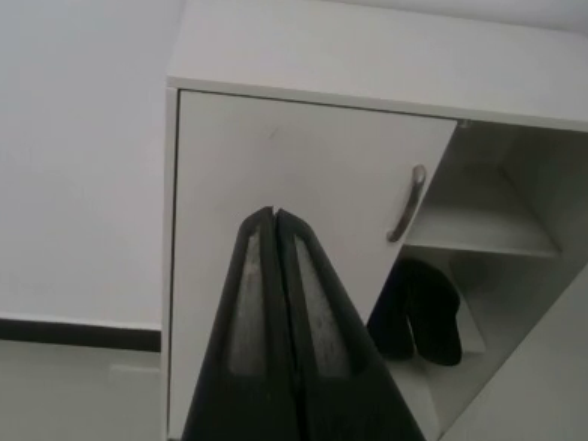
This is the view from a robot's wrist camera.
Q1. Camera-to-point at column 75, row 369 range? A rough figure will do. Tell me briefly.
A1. Estimated at 108 cm.

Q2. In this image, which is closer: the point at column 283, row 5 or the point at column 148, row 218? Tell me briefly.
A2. The point at column 283, row 5, I think.

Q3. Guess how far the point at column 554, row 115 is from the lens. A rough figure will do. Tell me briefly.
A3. 52 cm or so.

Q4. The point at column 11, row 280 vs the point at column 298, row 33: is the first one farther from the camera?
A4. yes

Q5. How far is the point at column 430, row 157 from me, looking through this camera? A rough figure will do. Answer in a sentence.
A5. It's 52 cm away.

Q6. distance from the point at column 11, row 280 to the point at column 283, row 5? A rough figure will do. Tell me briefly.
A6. Somewhere around 79 cm.

